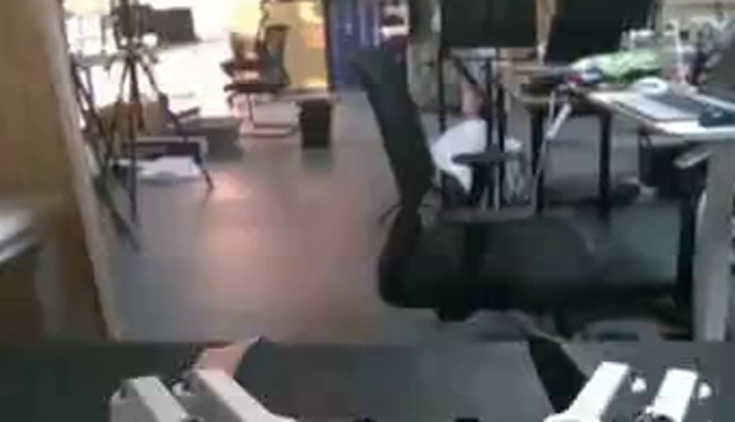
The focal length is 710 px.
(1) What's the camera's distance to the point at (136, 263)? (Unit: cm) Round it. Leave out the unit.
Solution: 340
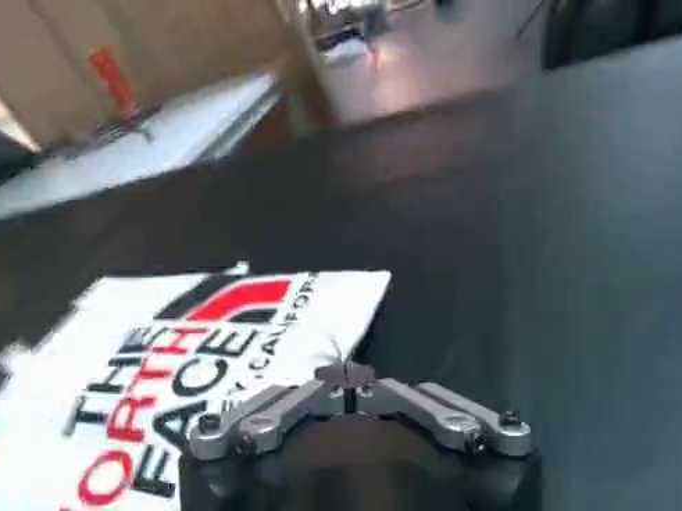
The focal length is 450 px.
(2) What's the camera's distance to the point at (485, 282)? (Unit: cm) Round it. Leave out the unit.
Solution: 27
